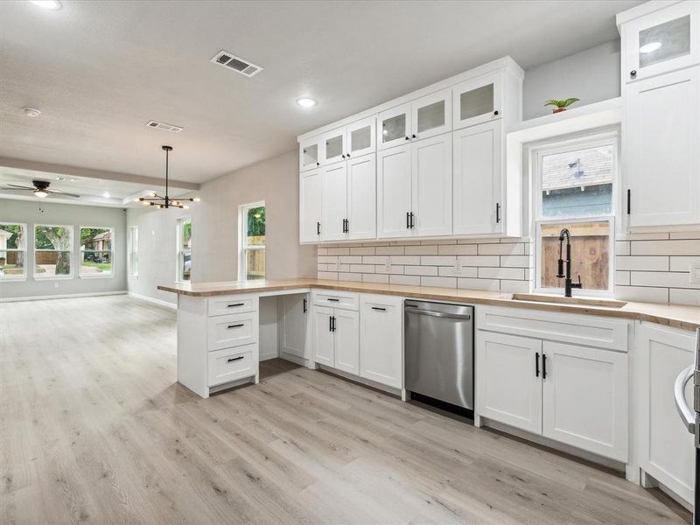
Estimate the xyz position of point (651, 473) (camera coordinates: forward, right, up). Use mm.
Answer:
(1826, 1527, -1071)

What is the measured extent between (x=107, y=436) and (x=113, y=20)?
2.68m

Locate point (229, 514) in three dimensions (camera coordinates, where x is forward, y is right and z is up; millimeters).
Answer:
(1709, -571, -1193)

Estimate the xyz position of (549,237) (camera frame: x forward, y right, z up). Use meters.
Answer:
(2.85, 1.58, 0.20)

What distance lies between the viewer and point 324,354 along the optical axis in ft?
12.1

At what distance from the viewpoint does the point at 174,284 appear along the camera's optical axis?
3.74 meters

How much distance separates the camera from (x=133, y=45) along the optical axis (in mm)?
2455

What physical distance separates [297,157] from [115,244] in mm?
8751

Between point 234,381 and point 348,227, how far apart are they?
73.3 inches

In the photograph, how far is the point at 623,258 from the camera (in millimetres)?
2426

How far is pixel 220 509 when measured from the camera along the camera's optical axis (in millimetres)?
1739

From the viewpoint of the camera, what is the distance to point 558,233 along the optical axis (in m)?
2.81

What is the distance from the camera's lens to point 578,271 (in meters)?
2.71

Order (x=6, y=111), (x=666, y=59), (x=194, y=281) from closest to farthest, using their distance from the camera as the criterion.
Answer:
(x=666, y=59) → (x=6, y=111) → (x=194, y=281)

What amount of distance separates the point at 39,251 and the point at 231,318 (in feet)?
31.3

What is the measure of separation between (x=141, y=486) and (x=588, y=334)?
8.49ft

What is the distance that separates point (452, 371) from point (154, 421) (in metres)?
2.24

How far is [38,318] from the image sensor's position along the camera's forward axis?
6.97m

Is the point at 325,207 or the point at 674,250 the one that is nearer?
the point at 674,250

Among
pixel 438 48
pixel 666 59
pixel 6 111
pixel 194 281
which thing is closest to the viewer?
pixel 666 59

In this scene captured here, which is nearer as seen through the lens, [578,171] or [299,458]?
[299,458]

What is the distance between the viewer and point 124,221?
1094 cm

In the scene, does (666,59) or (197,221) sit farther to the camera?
(197,221)
